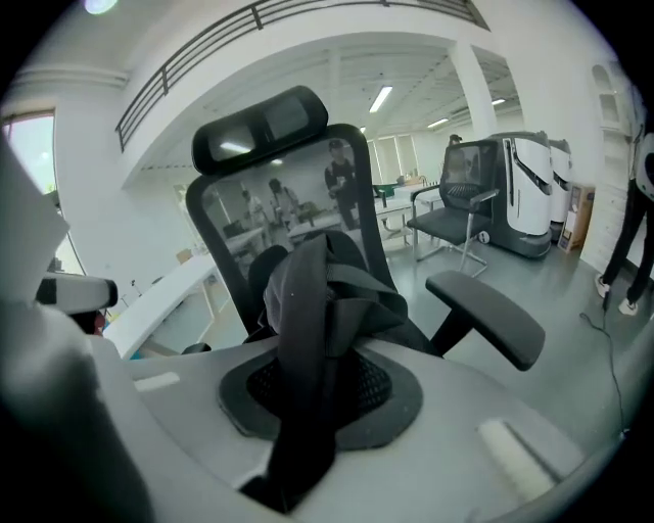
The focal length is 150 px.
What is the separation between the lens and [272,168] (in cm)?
37.7

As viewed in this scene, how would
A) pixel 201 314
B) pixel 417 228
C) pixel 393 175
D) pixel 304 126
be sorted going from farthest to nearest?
pixel 393 175 → pixel 201 314 → pixel 417 228 → pixel 304 126

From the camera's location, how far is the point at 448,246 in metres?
1.317

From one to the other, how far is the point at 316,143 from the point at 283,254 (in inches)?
12.35

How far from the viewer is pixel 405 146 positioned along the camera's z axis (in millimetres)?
4372

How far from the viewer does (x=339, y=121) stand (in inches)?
131.14

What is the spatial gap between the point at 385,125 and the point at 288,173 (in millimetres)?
5441

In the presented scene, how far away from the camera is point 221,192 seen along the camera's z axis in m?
0.374

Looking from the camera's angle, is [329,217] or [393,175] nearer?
[329,217]

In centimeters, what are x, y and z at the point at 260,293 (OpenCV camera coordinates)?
(-18.1, 10.1, 41.1)

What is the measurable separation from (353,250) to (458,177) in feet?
4.176

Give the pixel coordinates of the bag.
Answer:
[321, 290]

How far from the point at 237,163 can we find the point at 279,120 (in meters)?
0.164

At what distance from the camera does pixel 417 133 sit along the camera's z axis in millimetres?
4010

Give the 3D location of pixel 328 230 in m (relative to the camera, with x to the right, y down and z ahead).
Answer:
(0.011, -0.072, 0.401)

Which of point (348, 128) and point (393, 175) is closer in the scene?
point (348, 128)

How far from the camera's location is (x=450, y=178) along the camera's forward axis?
0.973 meters

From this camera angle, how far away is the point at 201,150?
11.69 inches
